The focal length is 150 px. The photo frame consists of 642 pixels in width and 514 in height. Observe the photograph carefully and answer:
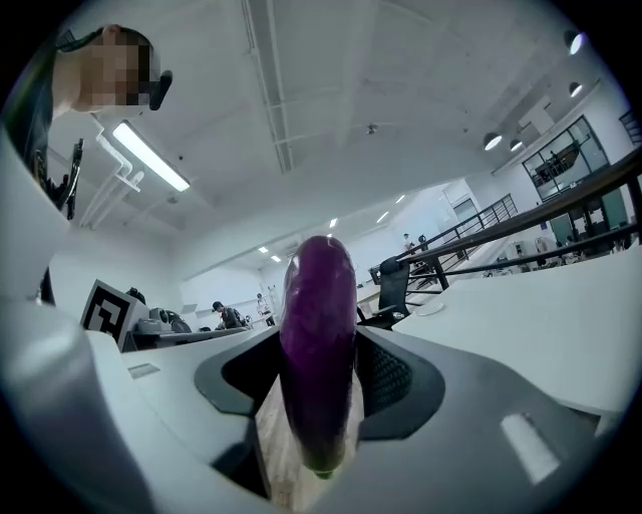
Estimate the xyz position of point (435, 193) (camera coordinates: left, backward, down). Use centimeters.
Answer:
(-455.8, -497.9, -248.9)

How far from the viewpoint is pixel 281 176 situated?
2.726 m

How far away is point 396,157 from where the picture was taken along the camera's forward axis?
2.944 m

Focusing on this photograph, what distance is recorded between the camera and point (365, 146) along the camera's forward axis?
2.866 m

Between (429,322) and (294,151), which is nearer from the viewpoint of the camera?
(429,322)

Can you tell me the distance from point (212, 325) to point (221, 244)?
196.2 centimetres

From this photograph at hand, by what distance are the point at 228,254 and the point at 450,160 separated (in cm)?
610.7

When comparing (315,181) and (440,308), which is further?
(315,181)

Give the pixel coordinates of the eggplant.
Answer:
(319, 341)

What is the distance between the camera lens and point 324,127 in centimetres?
214.8

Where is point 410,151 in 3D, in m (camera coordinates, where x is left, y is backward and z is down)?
(-2.182, -2.976, -2.564)

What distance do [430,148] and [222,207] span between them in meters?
5.268

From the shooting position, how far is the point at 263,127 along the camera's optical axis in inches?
69.04

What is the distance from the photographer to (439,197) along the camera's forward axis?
4875 mm

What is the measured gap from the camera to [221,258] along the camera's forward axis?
2514mm

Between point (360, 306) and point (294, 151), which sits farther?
point (294, 151)

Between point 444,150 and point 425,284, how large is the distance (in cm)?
383.9

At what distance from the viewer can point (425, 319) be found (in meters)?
0.635
